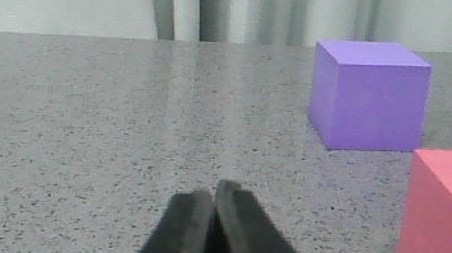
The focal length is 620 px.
In the robot's view, is the purple cube at (369, 84) narrower than 6 centimeters?
[a] Yes
[b] No
Answer: [b] No
Should the purple cube at (369, 84) go left or right if it is to be horizontally centred in this photo?
[a] left
[b] right
Answer: [a] left
